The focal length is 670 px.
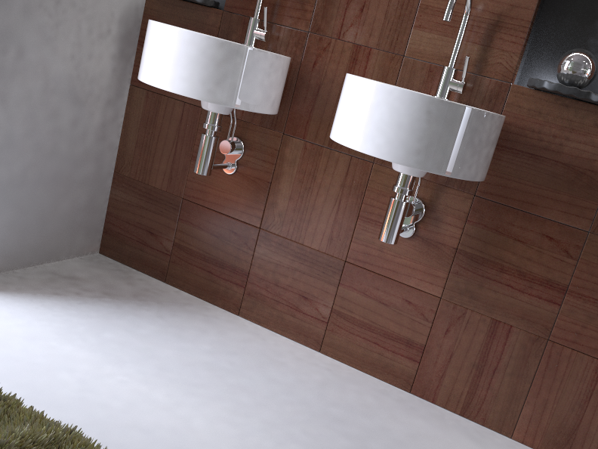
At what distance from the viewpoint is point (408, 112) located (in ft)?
4.98

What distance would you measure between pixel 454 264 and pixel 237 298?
75 cm

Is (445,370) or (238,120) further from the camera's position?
(238,120)

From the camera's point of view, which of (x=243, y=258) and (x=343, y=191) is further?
(x=243, y=258)

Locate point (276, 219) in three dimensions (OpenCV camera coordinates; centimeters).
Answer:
(-7, -2, 217)

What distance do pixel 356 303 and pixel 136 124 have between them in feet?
3.30

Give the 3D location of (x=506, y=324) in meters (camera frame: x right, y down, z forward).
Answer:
(0.59, 0.28, 1.88)

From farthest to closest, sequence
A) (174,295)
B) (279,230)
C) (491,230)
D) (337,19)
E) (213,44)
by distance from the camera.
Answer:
(174,295) → (279,230) → (337,19) → (491,230) → (213,44)

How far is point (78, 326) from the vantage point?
1912mm

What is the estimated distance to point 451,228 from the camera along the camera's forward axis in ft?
6.29

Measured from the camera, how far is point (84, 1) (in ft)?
6.81

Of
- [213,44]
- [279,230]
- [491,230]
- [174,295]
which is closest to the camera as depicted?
[213,44]

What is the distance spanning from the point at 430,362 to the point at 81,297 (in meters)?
1.10

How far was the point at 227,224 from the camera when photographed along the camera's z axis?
7.39 ft

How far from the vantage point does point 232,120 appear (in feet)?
7.05

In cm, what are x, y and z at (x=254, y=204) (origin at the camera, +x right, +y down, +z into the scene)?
(-15, -7, 220)

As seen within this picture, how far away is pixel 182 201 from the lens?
7.63ft

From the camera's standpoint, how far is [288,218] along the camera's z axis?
7.05 ft

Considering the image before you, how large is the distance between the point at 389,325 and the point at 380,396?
21 cm

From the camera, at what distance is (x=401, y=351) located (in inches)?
79.7

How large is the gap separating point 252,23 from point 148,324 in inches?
38.2

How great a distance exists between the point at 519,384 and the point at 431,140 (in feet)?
2.63

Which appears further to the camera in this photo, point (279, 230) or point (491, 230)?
point (279, 230)
